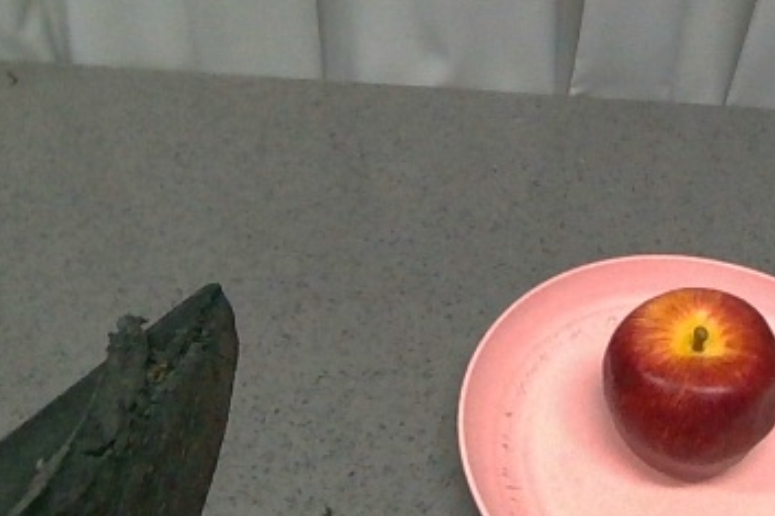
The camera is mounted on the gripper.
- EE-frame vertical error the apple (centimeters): down by 19.7
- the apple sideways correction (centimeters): right by 6.9
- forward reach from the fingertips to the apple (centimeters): 20.1
